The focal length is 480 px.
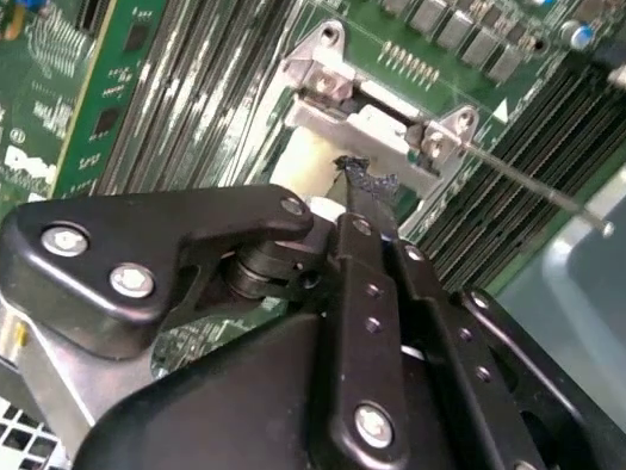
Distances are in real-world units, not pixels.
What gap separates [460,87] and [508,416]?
0.386 ft

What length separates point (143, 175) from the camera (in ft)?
0.582

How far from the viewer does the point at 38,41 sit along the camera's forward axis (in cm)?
15.6

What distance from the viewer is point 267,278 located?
11.0cm

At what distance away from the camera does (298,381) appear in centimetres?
7.4

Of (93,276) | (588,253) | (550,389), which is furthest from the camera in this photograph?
(588,253)

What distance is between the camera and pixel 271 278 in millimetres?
111

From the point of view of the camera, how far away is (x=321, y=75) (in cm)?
15.5

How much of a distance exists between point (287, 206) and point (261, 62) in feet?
0.220

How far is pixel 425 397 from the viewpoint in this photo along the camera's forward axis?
83 mm

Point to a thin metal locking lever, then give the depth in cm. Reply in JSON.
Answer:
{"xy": [538, 189], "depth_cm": 17.7}

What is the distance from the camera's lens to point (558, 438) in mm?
93

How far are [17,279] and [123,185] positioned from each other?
11.9cm

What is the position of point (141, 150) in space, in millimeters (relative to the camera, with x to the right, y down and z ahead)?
(-62, -30, 172)

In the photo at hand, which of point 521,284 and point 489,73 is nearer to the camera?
point 489,73

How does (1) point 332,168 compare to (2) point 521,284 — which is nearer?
(1) point 332,168

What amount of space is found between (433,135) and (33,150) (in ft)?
0.484

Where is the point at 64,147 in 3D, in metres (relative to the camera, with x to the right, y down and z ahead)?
(-0.074, -0.026, 0.141)
